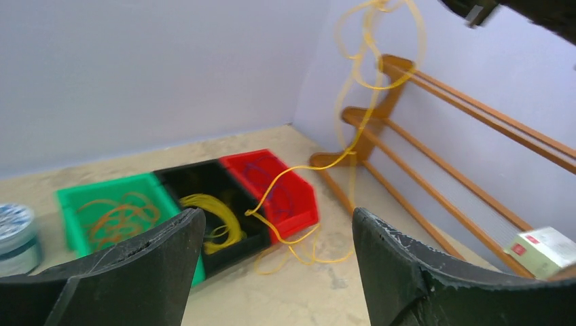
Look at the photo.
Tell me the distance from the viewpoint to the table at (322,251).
53 centimeters
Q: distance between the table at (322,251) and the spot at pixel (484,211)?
33 centimeters
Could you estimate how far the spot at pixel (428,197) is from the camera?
72 centimeters
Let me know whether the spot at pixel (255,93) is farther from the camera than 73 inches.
no
